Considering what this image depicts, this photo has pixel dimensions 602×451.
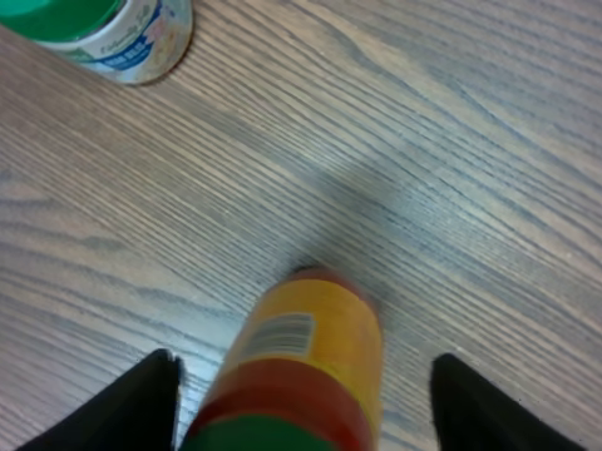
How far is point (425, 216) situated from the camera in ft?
0.685

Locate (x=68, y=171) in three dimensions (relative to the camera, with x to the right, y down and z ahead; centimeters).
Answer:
(-13.2, -3.1, 23.4)

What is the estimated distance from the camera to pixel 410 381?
0.214 m

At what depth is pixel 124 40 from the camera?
177mm

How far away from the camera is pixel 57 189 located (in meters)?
0.236

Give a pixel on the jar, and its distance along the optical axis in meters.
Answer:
[94, 31], 0.163 meters

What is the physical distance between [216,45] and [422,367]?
0.204 metres

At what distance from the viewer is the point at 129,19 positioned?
16.9cm

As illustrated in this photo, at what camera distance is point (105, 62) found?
186 millimetres

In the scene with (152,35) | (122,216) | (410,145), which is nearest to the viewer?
(152,35)

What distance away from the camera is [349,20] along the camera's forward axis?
0.687ft

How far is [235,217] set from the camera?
222 millimetres

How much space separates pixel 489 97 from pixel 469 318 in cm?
11.4

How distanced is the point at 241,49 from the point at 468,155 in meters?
0.132

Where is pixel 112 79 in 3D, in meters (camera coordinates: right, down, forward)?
(-0.099, -0.077, 0.216)

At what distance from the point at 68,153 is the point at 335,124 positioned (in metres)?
0.152

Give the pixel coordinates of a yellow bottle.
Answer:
[309,345]

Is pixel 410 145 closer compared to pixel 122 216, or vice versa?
pixel 410 145

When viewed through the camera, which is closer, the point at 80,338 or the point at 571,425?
the point at 571,425
